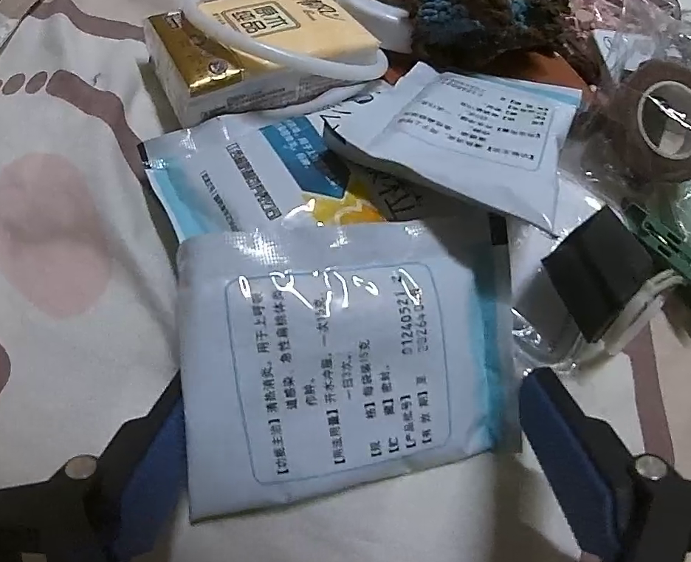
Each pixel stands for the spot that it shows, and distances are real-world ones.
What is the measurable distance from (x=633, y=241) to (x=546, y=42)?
4.02 inches

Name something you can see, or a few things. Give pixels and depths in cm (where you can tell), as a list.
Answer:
- white medicine sachet (339,368): 10.4 cm
- bed sheet (19,221): 12.1 cm
- blue-and-white foil sachet (233,176): 12.1 cm
- black binder clip (595,265): 10.0 cm
- white ring (291,59)
- yellow tissue pack (304,21): 14.2 cm

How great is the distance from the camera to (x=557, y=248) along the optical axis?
0.11m

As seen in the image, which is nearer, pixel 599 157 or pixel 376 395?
pixel 376 395

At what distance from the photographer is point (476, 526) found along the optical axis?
0.10 meters

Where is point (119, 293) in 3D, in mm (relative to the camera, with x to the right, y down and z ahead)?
(-65, 4, 119)

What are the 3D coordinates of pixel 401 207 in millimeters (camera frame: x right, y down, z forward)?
(15, -19, 119)

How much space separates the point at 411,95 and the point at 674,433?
0.478ft

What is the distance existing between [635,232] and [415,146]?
88 millimetres

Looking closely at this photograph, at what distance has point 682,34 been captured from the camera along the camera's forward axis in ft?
0.55

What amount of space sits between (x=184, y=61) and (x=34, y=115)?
69mm

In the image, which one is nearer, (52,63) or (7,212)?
(7,212)

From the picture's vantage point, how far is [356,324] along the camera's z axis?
4.12 inches

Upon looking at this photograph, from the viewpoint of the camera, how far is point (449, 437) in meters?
0.11

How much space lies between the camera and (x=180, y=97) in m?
0.13

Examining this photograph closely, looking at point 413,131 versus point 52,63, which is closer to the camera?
point 413,131

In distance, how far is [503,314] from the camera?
11.5cm

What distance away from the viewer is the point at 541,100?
0.14 metres
